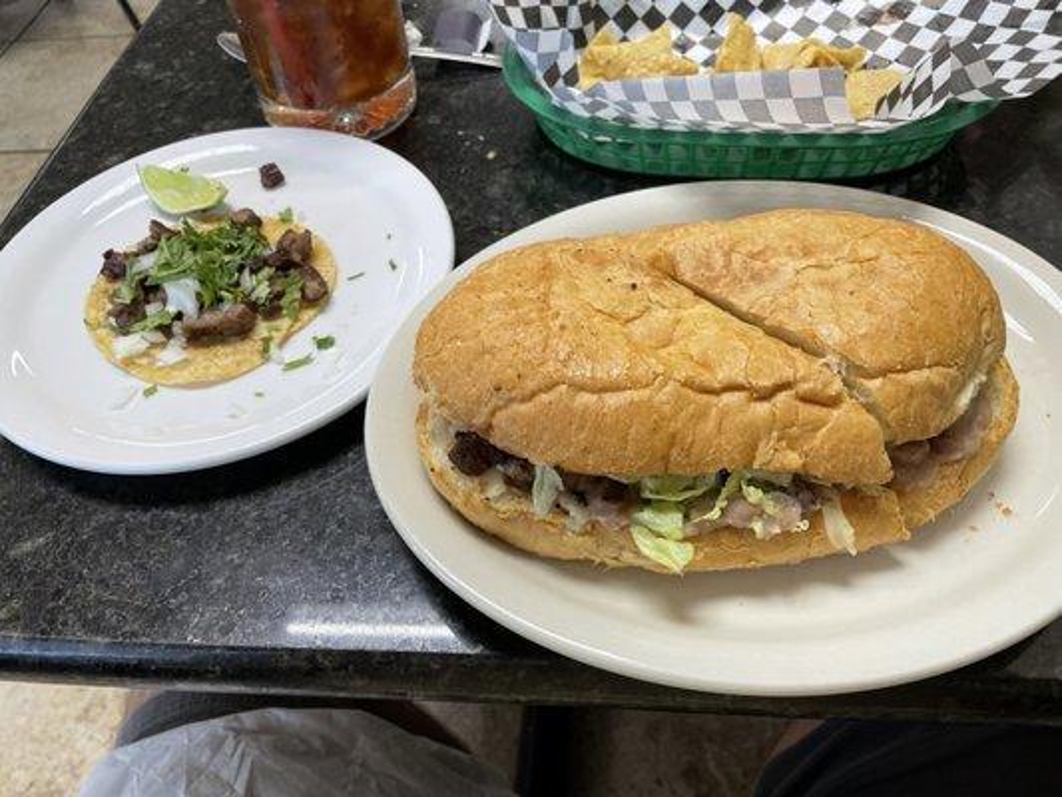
### Let me know whether the bolillo bread roll exceeds 90mm in width. Write 1 for yes and 0 for no.
1

### Grasp planning: width of the lime wedge?
Approximately 20mm.

### wondering how long the bolillo bread roll is
Estimated 196mm.

### how far is the bolillo bread roll at (714, 389) from the lime wedge at (180, 190) in real life
Around 303mm, point to point.

